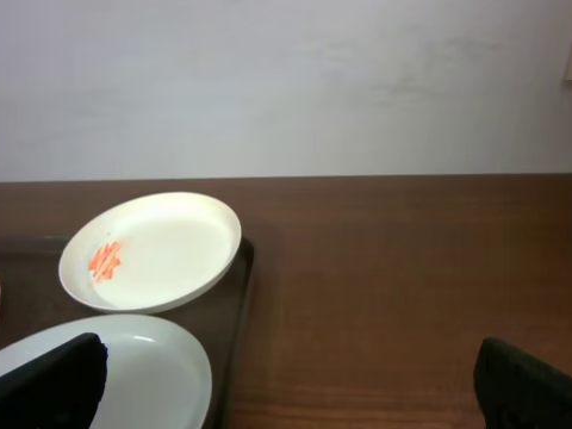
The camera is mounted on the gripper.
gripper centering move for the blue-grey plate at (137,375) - 117 millimetres left and 165 millimetres down
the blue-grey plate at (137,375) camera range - 295 millimetres
